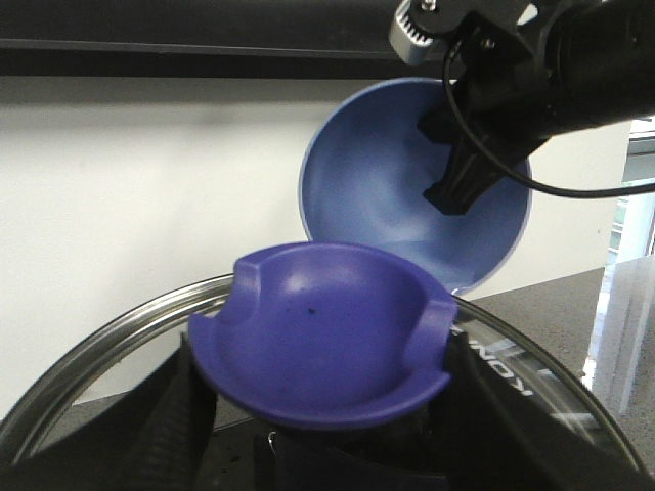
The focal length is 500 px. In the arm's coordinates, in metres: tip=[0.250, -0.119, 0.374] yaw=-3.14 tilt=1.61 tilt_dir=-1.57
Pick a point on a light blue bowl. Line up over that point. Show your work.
Light blue bowl: at (394, 189)
Where the gripper would land: (326, 368)
Gap right in the image ≈ 0.048 m
Gap up in the image ≈ 0.230 m
Image right, in the arm's axes = (cos(yaw), sin(yaw)) = (cos(-3.14), sin(-3.14)) = (-1.000, -0.002)
Image up, in the arm's axes = (-sin(yaw), cos(yaw)) = (0.002, -1.000)
Move = gap right × image right + gap up × image up = 0.048 × (-1.000, -0.002) + 0.230 × (0.002, -1.000) = (-0.048, -0.230) m
Target = tip + move = (0.250, -0.119) + (-0.048, -0.230) = (0.202, -0.349) m
Length of the move = √((-0.048)² + (-0.230)²) = 0.235 m
Already lined up (within 0.02 m)? 0.235 ≥ 0.02, so no
